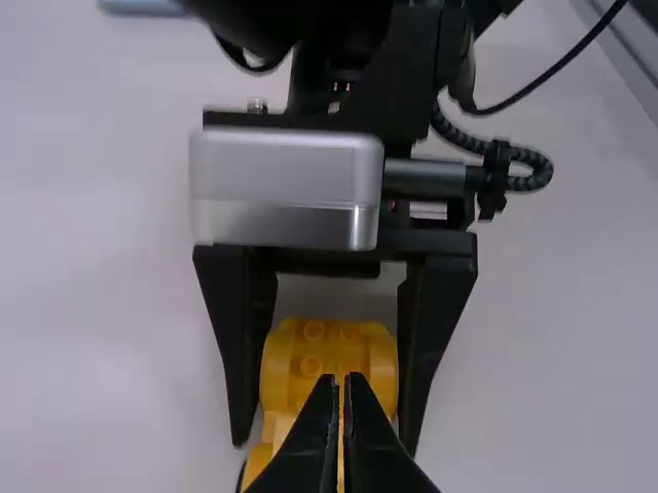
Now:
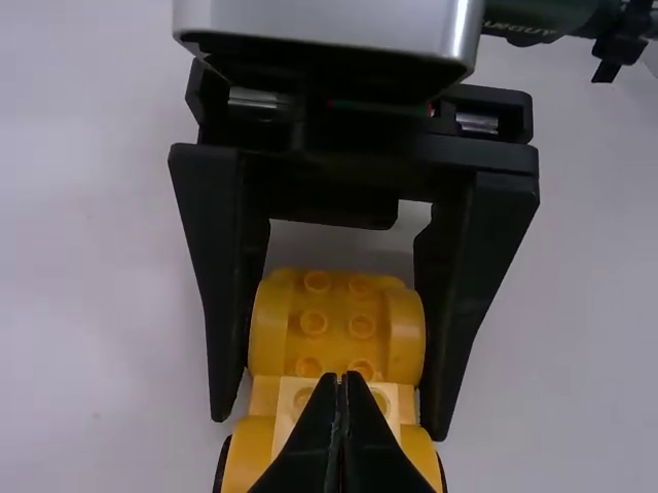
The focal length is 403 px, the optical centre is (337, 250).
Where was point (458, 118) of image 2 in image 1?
[413, 208]
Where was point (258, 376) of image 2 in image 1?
[268, 411]
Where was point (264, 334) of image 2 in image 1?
[267, 379]
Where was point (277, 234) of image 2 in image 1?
[284, 286]
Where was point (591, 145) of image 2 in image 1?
[573, 180]
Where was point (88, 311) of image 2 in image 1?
[133, 357]
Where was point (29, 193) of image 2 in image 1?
[83, 258]
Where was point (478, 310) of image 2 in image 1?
[432, 359]
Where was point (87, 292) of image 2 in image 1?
[132, 341]
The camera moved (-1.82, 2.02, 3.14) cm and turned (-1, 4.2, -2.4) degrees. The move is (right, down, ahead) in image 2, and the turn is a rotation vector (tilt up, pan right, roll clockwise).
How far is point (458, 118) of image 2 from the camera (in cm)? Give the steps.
Match in image 1: (413, 208)
Lens distortion: small
With the camera's turn undone = (413, 208) rotated by (1, -4.2, 2.4) degrees = (385, 204)
Parallax in y = 204 - 118 = 86 px
Pixels from centre = 204 - 250 = -46 px
Depth = (focal length × move down - pixels from centre × move ahead) / parallax = (403 × 2.02 - (-46) × 3.14) / 86 = (814.06 - (-144.44)) / 86 = 958.5 / 86 = 11.1 cm
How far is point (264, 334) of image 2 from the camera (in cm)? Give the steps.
Match in image 1: (267, 379)
Lens distortion: small
With the camera's turn undone = (267, 379) rotated by (1, -4.2, 2.4) degrees = (231, 370)
Parallax in y = 370 - 334 = 36 px
Pixels from centre = 370 - 250 = 120 px
Depth = (focal length × move down - pixels from centre × move ahead) / parallax = (403 × 2.02 - 120 × 3.14) / 36 = (814.06 - 376.8) / 36 = 437.26 / 36 = 12.1 cm
